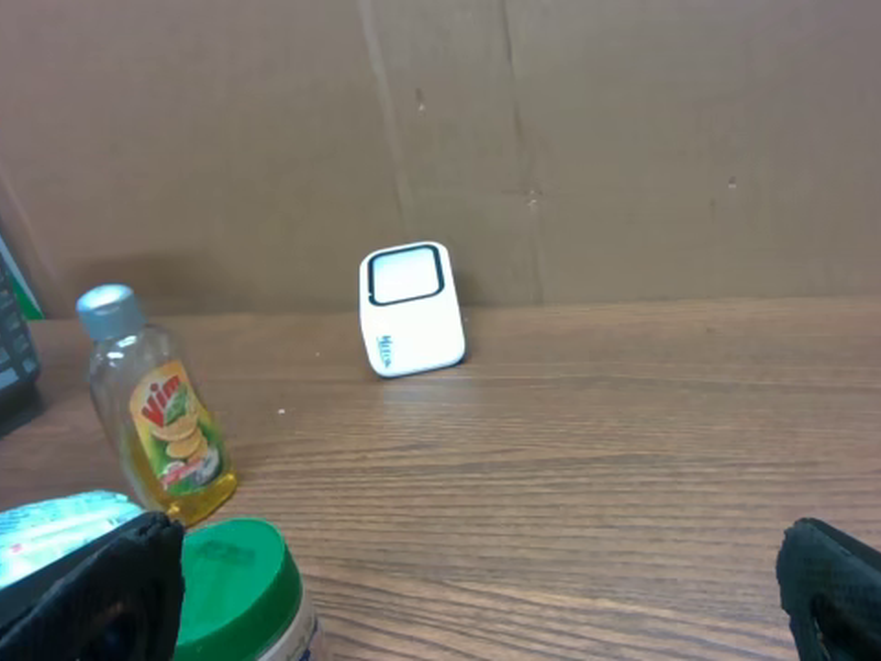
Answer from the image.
(1) Project the fingertip-to-green-lidded jar near (250, 617) vector onto the approach axis: how long is it? Measure in cm. No need to be exact. Say it as you would aloud.
Solution: nine centimetres
(2) In the wrist image, what vertical offset does the green-lidded jar near (250, 617) have from the end effector's pointing axis? Measure in cm. No need to be exact. Say it as you would aloud.
Solution: twelve centimetres down
(3) Operator question: is the bottle near (164, 437) on the right of the gripper? Write 1 for yes and 0 for no.
Solution: 0
